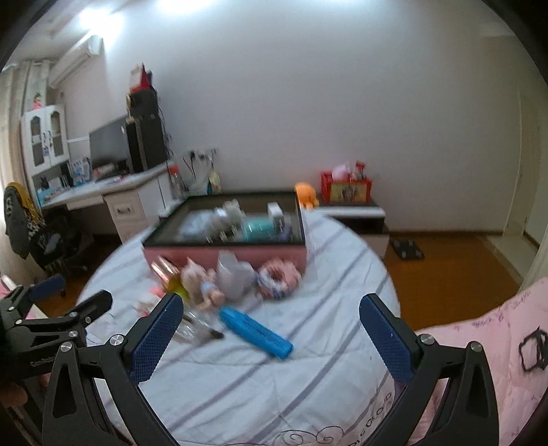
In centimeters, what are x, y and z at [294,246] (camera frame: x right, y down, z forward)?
(3.6, 1.7, 30.2)

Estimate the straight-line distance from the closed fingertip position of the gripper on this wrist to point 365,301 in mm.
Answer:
58

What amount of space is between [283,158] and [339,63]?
839 millimetres

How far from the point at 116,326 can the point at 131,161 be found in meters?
1.29

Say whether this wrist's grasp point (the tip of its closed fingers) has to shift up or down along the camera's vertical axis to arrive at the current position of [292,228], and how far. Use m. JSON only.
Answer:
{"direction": "up", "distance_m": 0.050}

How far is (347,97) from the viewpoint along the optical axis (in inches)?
46.11

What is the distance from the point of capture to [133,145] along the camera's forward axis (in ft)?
3.51

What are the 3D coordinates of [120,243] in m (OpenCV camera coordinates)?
(-1.583, 0.087, 1.833)

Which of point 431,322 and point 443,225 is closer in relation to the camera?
point 431,322

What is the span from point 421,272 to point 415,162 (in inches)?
34.13

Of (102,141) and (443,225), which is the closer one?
(102,141)

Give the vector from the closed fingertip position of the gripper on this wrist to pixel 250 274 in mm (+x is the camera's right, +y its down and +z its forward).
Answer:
(-26, 17, 150)

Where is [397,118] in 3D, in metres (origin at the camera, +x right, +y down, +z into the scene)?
(0.962, -0.868, 1.192)

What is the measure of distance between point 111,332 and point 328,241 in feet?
1.32

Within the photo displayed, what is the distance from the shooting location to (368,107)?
3.900ft

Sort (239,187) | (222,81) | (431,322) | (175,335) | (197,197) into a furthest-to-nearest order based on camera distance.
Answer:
(239,187) > (222,81) > (431,322) > (197,197) > (175,335)

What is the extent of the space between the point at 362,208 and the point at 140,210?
1375 mm

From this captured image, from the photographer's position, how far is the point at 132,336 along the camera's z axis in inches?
2.61

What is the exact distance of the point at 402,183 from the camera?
1.44 metres

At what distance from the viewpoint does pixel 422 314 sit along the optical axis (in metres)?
0.95

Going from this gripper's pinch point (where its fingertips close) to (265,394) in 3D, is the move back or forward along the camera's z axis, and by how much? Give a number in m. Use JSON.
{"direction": "forward", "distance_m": 0.032}

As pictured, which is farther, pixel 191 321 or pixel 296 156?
pixel 296 156

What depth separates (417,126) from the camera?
1.19 meters

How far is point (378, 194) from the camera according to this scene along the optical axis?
1.51m

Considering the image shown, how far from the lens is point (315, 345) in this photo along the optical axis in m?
0.21

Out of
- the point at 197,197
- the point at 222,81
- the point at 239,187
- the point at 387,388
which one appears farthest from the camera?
the point at 239,187

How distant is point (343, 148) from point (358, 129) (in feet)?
0.62
